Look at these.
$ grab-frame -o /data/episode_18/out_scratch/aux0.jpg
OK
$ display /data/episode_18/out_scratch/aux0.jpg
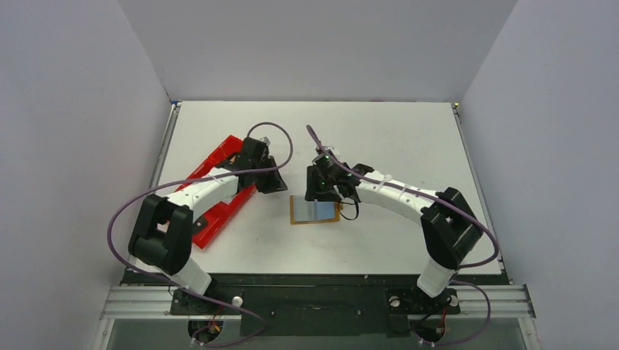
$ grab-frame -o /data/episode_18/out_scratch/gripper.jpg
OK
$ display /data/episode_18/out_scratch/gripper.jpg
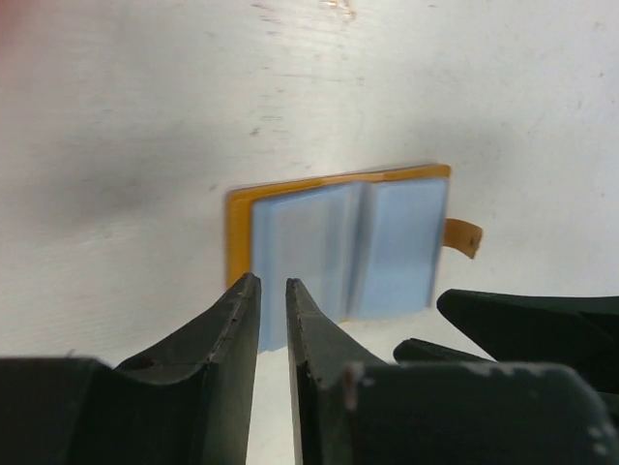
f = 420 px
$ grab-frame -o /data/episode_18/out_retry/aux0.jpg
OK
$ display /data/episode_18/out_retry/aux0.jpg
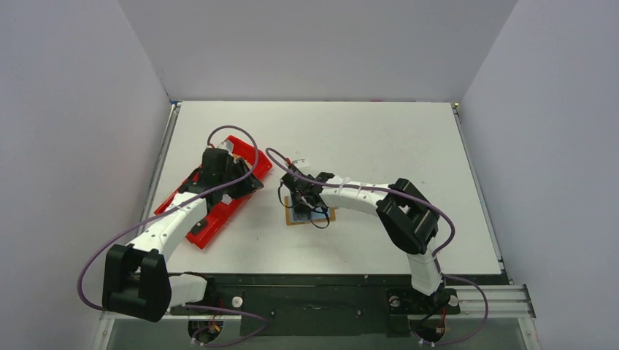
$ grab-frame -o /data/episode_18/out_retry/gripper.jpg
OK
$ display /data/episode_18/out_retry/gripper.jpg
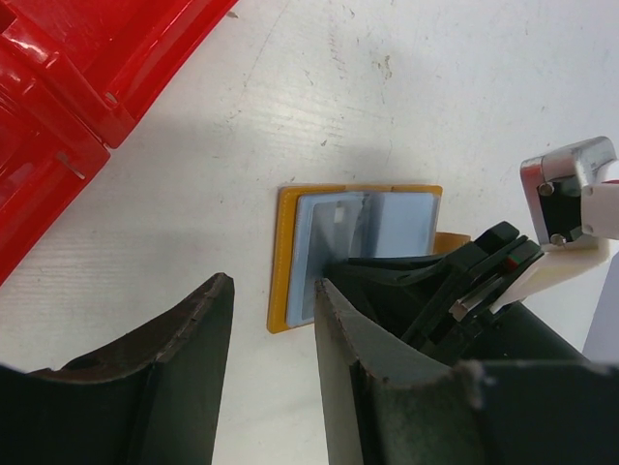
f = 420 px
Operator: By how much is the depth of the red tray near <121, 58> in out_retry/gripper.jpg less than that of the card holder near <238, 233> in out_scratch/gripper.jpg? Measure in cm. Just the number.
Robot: 4.7
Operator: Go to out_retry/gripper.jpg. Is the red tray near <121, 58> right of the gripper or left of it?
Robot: left
